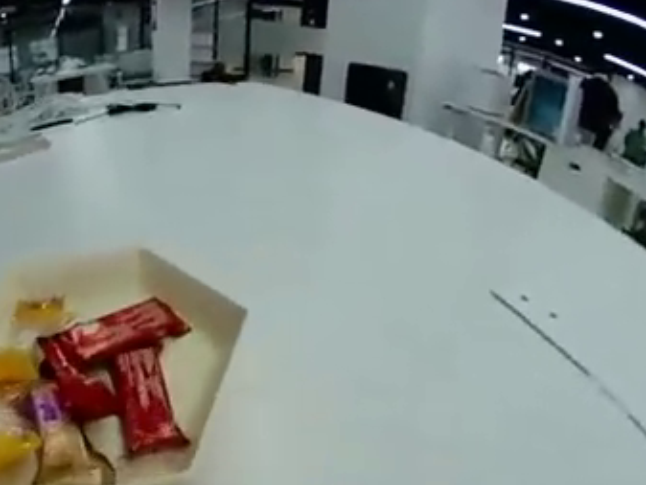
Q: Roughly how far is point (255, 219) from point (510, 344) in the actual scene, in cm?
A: About 28.4cm apart.
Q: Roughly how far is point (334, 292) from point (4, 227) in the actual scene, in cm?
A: About 39.2cm apart.
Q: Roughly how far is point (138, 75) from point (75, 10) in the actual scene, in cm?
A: About 164.5cm apart.
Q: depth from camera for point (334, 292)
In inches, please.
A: 13.0in from the camera.
